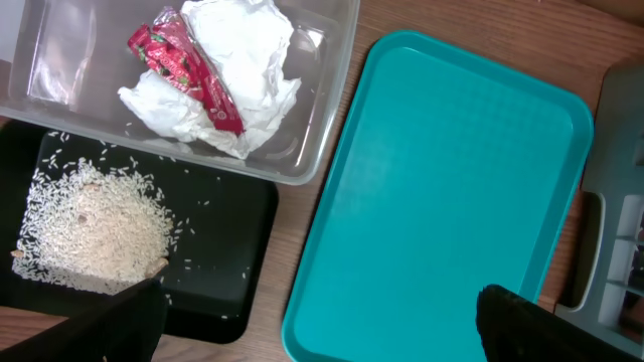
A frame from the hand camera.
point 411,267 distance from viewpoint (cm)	40.3
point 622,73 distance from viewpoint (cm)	40.4
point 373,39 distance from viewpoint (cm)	38.1
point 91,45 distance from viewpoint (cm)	34.2
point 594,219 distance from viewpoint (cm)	41.5
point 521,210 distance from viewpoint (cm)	41.6
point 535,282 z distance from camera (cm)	41.3
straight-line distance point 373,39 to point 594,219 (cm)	36.1
